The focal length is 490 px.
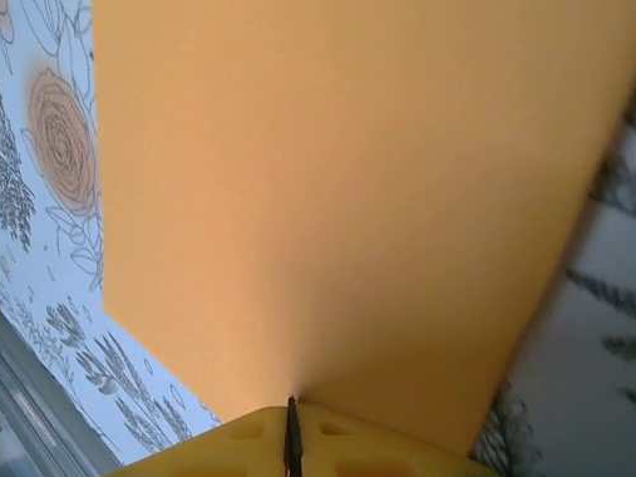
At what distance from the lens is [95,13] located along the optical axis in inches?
3.86

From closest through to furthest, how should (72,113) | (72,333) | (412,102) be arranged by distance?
(412,102), (72,113), (72,333)

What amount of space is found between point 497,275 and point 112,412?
14.9 centimetres

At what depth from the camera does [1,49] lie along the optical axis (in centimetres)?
13.6

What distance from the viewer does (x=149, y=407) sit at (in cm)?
14.0

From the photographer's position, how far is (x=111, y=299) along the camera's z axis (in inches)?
5.30

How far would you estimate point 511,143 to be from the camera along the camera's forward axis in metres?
0.05

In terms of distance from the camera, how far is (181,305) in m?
0.11

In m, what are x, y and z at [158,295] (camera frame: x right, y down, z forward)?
(-0.038, 0.014, 0.115)

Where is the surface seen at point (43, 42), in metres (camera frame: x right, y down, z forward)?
(-0.069, -0.049, 0.117)

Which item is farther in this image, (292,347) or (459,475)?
(292,347)

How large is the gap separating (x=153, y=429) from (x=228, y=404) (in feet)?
0.16

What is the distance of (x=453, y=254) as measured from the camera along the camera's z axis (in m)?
0.06

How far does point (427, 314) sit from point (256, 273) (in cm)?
3.4

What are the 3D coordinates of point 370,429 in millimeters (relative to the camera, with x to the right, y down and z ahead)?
(8, 30, 78)

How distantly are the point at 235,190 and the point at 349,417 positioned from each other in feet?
0.14

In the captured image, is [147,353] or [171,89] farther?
[147,353]

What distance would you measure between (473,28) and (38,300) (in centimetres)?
18.6

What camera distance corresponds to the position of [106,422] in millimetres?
170

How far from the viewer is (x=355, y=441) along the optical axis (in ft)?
0.24

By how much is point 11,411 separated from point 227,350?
25.4 cm

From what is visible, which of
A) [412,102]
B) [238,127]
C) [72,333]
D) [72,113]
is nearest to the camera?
[412,102]

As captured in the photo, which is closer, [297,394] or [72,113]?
[297,394]
